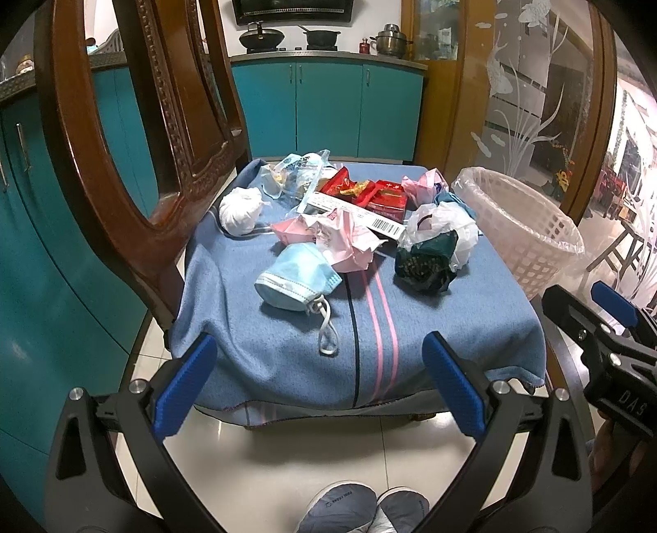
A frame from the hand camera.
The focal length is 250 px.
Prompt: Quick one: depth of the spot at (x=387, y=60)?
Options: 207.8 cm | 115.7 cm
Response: 115.7 cm

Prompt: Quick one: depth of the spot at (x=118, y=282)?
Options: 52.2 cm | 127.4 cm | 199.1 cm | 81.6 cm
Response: 52.2 cm

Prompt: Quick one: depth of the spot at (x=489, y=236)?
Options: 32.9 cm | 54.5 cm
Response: 32.9 cm

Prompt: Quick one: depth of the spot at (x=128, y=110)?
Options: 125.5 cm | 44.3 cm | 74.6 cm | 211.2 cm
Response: 44.3 cm

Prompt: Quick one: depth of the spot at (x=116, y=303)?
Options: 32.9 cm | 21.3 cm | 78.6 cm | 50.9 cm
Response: 50.9 cm

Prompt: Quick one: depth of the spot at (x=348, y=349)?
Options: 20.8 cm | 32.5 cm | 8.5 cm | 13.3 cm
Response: 20.8 cm

